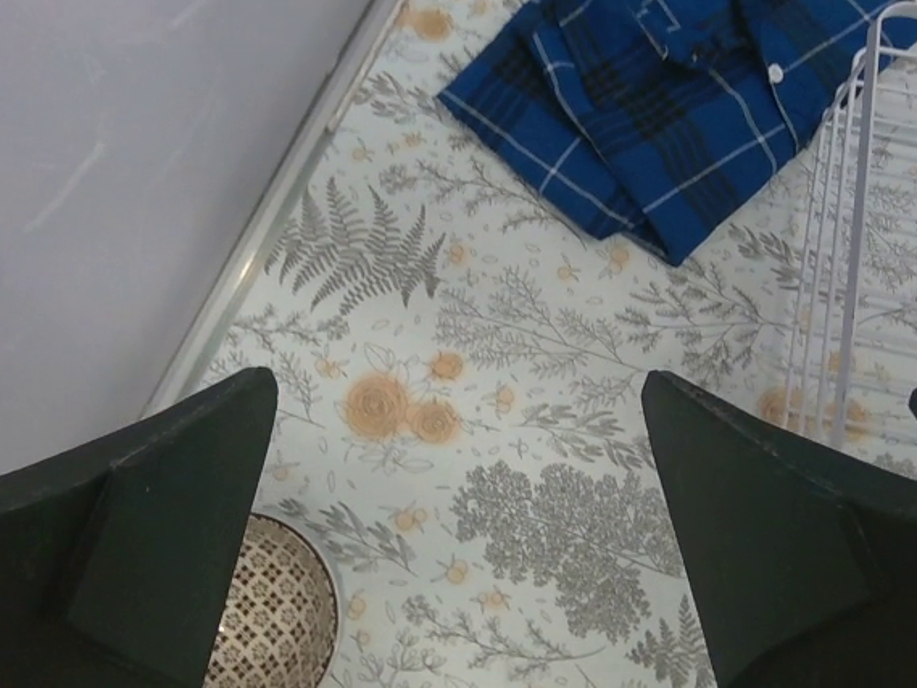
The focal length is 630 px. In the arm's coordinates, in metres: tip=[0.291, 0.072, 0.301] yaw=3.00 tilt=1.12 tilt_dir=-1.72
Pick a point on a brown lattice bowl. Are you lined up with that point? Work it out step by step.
Brown lattice bowl: at (278, 630)
Going straight down, the gripper lands at: (451, 435)
Offset right in the image ≈ -0.094 m
Offset up in the image ≈ -0.109 m
Image right, in the arm's axes = (cos(yaw), sin(yaw)) = (cos(3.00), sin(3.00)) = (-0.990, 0.141)
Image up, in the arm's axes = (-sin(yaw), cos(yaw)) = (-0.141, -0.990)
Move = offset right × image right + offset up × image up = -0.094 × (-0.990, 0.141) + (-0.109) × (-0.141, -0.990) = (0.108, 0.095) m
Goal = tip + move = (0.291, 0.072) + (0.108, 0.095) = (0.399, 0.167) m
Distance to move = √(0.108² + 0.095²) = 0.144 m
Lined up (within 0.02 m)? 0.144 ≥ 0.02, so no
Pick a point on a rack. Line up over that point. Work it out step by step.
Rack: at (893, 292)
Going straight down, the gripper lands at: (451, 435)
Offset right in the image ≈ 0.315 m
Offset up in the image ≈ 0.101 m
Image right, in the arm's axes = (cos(yaw), sin(yaw)) = (cos(3.00), sin(3.00)) = (-0.990, 0.141)
Image up, in the arm's axes = (-sin(yaw), cos(yaw)) = (-0.141, -0.990)
Move = offset right × image right + offset up × image up = 0.315 × (-0.990, 0.141) + 0.101 × (-0.141, -0.990) = (-0.326, -0.056) m
Goal = tip + move = (0.291, 0.072) + (-0.326, -0.056) = (-0.035, 0.016) m
Distance to move = √((-0.326)² + (-0.056)²) = 0.331 m
Lined up before moving (within 0.02 m)? 0.331 ≥ 0.02, so no
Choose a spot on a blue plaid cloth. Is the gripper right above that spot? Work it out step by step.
Blue plaid cloth: at (679, 58)
Going straight down, the gripper lands at: (451, 435)
Offset right in the image ≈ 0.155 m
Offset up in the image ≈ 0.256 m
Image right, in the arm's axes = (cos(yaw), sin(yaw)) = (cos(3.00), sin(3.00)) = (-0.990, 0.141)
Image up, in the arm's axes = (-sin(yaw), cos(yaw)) = (-0.141, -0.990)
Move = offset right × image right + offset up × image up = 0.155 × (-0.990, 0.141) + 0.256 × (-0.141, -0.990) = (-0.190, -0.232) m
Goal = tip + move = (0.291, 0.072) + (-0.190, -0.232) = (0.101, -0.160) m
Distance to move = √((-0.190)² + (-0.232)²) = 0.300 m
Lined up (within 0.02 m)? 0.300 ≥ 0.02, so no
